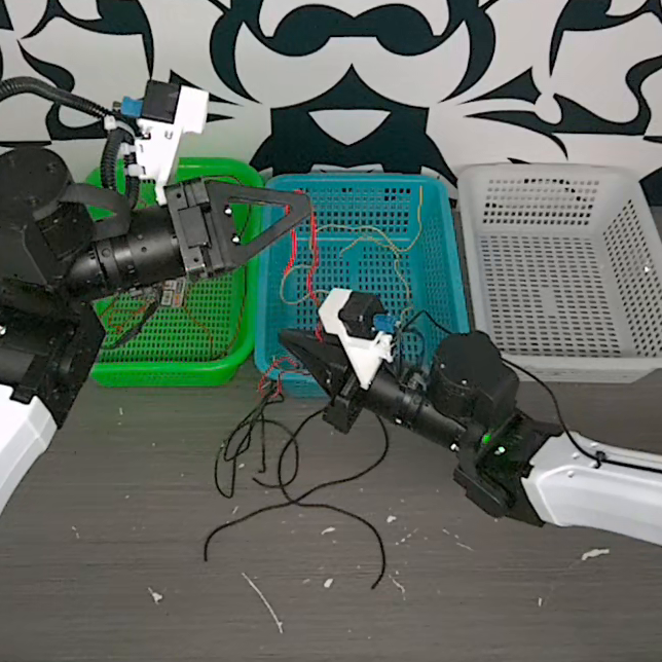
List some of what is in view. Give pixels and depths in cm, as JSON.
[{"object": "white plastic basket", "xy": [572, 270], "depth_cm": 116.3}]
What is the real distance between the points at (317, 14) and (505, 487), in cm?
66.8
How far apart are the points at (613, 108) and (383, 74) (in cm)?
35.0
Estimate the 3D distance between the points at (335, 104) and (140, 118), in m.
0.611
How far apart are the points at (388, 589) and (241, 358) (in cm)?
31.5
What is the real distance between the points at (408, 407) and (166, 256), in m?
0.270
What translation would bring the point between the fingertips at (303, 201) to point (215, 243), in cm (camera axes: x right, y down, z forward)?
-6.3, 3.3, -3.1
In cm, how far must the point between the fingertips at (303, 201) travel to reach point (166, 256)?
11.3
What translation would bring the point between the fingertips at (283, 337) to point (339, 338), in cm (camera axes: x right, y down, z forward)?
5.2, -0.5, -10.0
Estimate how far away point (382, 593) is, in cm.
86.7
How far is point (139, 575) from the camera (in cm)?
88.0
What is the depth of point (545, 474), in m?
0.613
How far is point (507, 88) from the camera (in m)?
1.124
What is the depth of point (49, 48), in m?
1.061
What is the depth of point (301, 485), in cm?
95.6
